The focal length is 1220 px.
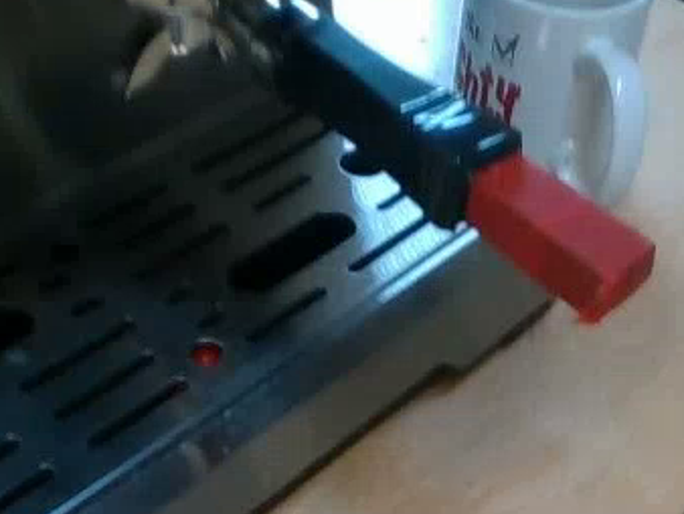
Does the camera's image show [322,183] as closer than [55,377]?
No

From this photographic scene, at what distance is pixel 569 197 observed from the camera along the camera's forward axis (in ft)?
0.98

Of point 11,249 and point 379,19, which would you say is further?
point 379,19

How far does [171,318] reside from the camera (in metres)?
0.40

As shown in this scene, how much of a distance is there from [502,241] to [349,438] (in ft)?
0.53

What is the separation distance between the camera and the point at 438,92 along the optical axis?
1.067 feet

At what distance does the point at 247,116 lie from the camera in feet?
1.61

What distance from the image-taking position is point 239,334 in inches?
15.72

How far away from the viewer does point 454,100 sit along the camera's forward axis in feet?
1.06

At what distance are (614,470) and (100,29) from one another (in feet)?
0.77

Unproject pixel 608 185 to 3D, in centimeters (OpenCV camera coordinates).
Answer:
(11.0, -3.0, 50.5)

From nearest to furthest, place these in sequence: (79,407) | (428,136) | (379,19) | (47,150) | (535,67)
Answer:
(428,136), (79,407), (47,150), (535,67), (379,19)

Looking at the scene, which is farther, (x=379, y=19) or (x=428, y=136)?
(x=379, y=19)

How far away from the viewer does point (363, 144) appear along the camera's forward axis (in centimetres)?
33.4

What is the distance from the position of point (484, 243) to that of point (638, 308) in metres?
0.10

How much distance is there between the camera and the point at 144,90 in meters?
0.46

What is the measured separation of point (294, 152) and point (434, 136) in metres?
0.17

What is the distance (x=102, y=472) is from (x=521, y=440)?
0.529ft

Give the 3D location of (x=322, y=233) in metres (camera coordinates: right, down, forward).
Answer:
(-0.007, -0.008, 0.450)

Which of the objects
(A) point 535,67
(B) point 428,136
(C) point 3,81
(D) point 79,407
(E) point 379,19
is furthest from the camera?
(E) point 379,19

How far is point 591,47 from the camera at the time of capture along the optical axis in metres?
0.50

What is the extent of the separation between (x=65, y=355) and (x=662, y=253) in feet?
0.88

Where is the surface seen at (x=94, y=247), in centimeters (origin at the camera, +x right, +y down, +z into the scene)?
(-8.3, -0.3, 42.8)
